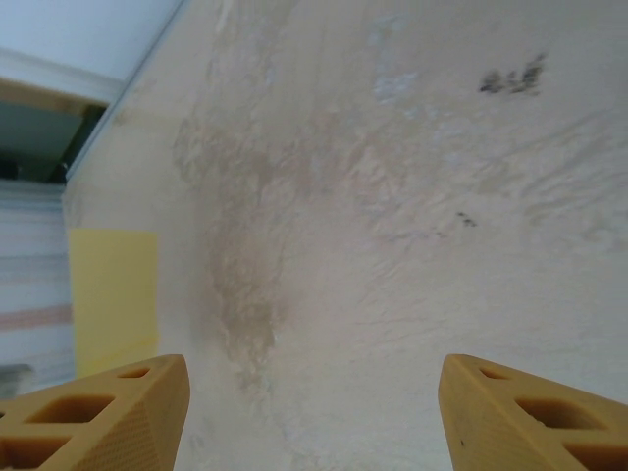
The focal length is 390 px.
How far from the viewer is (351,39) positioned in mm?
265

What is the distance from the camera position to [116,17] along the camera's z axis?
48.7 centimetres

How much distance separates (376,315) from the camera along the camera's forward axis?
0.252m

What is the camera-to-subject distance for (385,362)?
0.811 ft

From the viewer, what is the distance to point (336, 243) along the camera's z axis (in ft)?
0.904

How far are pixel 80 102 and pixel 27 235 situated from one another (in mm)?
294

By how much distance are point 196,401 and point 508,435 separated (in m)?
0.404

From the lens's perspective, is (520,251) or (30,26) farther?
(30,26)

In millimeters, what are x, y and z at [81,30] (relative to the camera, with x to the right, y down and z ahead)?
(-298, -262, 496)

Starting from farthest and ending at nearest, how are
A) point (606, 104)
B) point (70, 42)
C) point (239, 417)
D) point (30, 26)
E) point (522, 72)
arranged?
point (70, 42), point (30, 26), point (239, 417), point (522, 72), point (606, 104)

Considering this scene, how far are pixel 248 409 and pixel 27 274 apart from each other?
607mm

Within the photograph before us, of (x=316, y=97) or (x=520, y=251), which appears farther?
(x=316, y=97)

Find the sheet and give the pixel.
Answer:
(113,295)

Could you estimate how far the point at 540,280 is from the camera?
0.612ft

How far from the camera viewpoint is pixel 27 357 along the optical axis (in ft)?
2.228

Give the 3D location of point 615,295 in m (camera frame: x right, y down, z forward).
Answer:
(0.132, 0.027, 0.166)

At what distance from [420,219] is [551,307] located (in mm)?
82

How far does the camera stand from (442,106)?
0.725 ft
